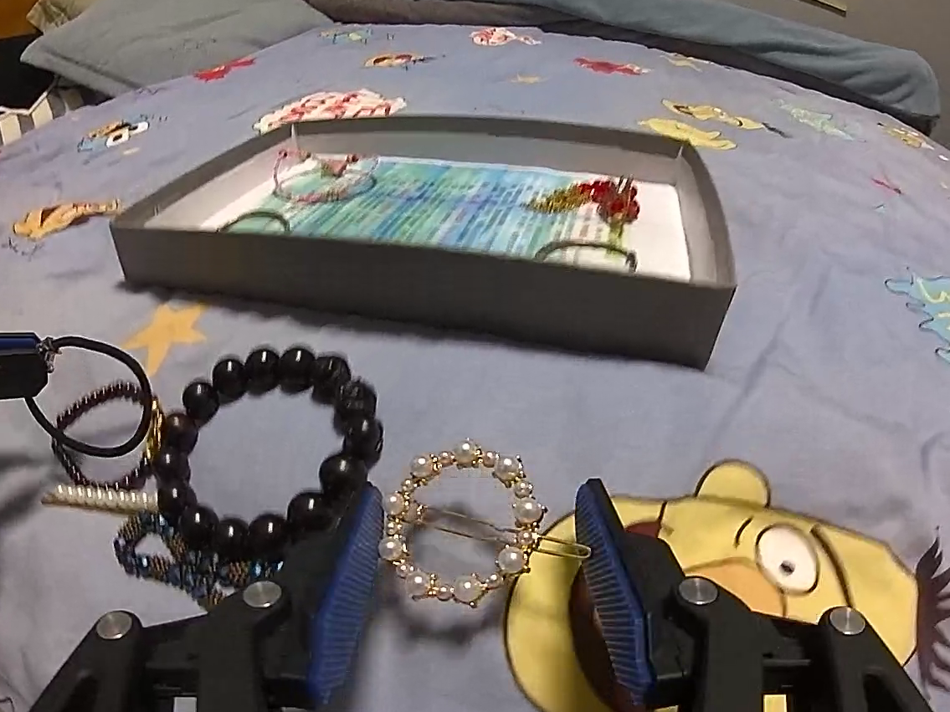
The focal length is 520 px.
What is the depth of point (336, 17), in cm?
108.9
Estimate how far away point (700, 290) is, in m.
0.152
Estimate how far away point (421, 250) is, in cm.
17.1
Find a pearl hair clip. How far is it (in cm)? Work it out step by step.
Position in the image: (404, 514)
Opposite edges: (404, 580), (531, 484)
Size in pixels = √((531 - 404)² + (580 - 484)²) = 159 px
Physical size ≈ 3.8 cm
Distance = focal length · physical size / size in pixels = 520 · 3.8 / 159 = 12.4 cm
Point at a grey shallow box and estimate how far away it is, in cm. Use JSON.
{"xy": [599, 310], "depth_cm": 16.7}
